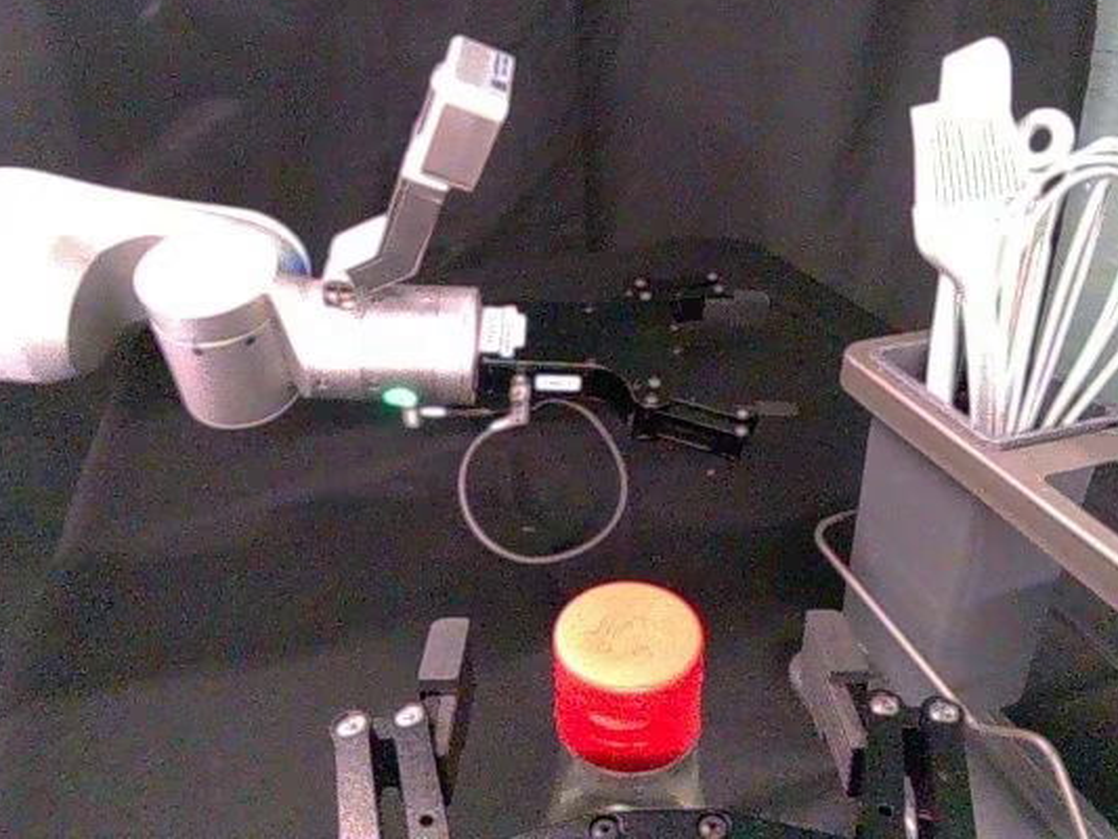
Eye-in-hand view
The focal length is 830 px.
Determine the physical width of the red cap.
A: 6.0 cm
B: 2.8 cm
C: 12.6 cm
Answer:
B
